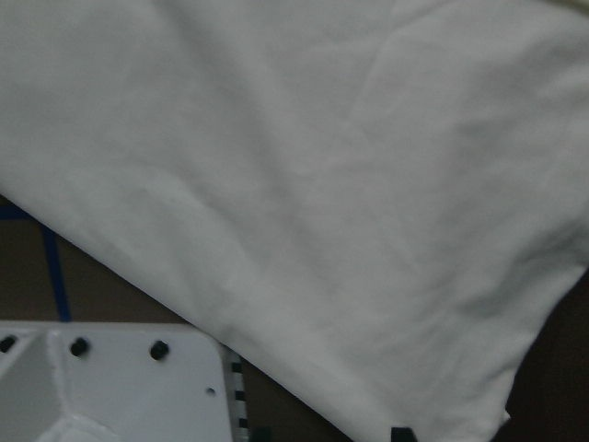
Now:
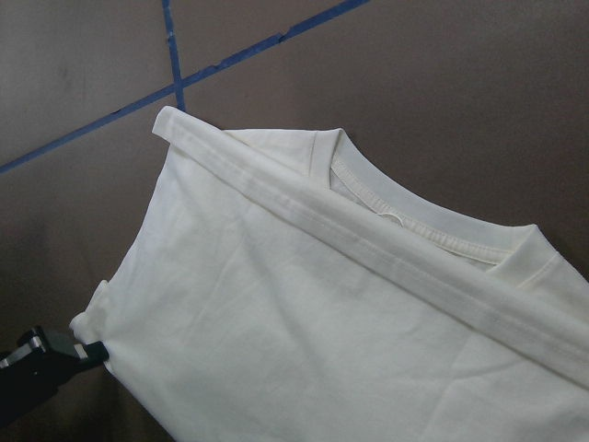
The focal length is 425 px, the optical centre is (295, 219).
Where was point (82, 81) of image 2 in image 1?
out of view
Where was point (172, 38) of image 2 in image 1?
out of view
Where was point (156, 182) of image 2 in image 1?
out of view
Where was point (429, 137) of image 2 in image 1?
out of view
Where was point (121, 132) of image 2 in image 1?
out of view
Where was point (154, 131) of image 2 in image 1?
out of view
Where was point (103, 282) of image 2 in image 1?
out of view
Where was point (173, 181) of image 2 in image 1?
out of view
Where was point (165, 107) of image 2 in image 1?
out of view
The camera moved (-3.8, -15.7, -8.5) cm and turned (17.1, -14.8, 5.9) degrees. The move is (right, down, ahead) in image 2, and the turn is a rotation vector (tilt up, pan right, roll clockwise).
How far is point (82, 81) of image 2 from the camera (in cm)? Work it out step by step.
In image 1: out of view, so can't triangulate
Depth: about 51.9 cm
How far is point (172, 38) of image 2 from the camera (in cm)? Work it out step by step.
In image 1: out of view, so can't triangulate
Depth: about 45.6 cm
